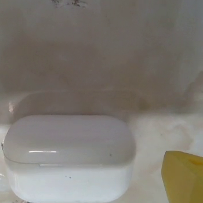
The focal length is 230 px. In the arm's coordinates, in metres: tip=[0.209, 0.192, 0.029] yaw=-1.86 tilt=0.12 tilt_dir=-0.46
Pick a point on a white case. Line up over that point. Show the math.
White case: at (68, 157)
Spot straight below the gripper: (74, 158)
Error right in the picture ≈ -0.003 m
Error up in the picture ≈ -0.001 m
Picture right, in the arm's axes = (cos(yaw), sin(yaw)) = (cos(-1.86), sin(-1.86)) = (-0.285, -0.958)
Picture up, in the arm's axes = (-sin(yaw), cos(yaw)) = (0.958, -0.285)
Move = error right × picture right + error up × picture up = -0.003 × (-0.285, -0.958) + (-0.001) × (0.958, -0.285) = (0.000, 0.003) m
New position = tip + move = (0.209, 0.192) + (0.000, 0.003) = (0.209, 0.195) m
Distance to move = √(0.000² + 0.003²) = 0.003 m
Already lined up (within 0.02 m)? 0.003 < 0.02, so yes
